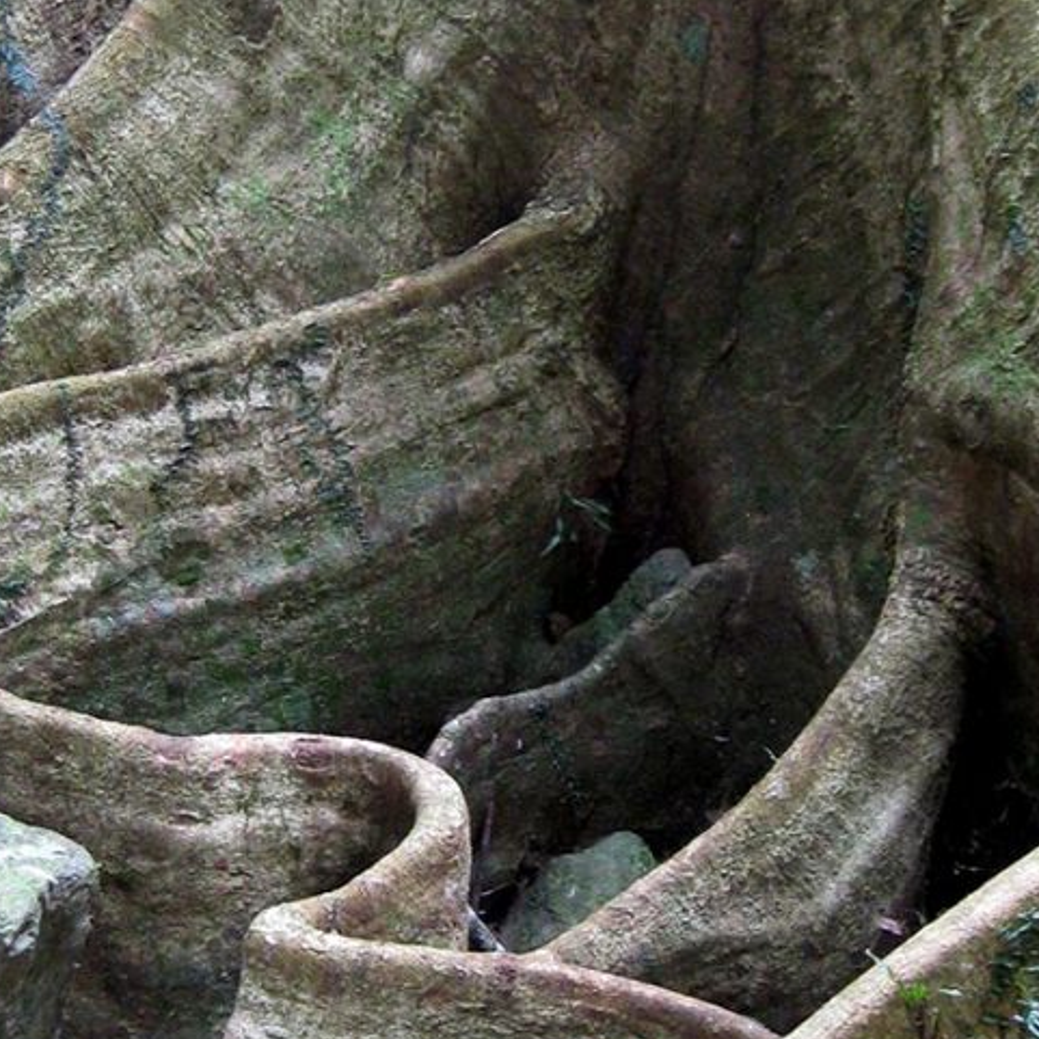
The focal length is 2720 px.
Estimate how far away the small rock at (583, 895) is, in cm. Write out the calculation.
Opposite edges: (499, 938), (641, 836)
True size ≈ 27.8 cm
Size in pixels = √((641 − 499)² + (938 − 836)²) = 175 px
Distance from the camera = focal length × true size / size in pixels = 2720 × 27.8 / 175 = 432.1 cm
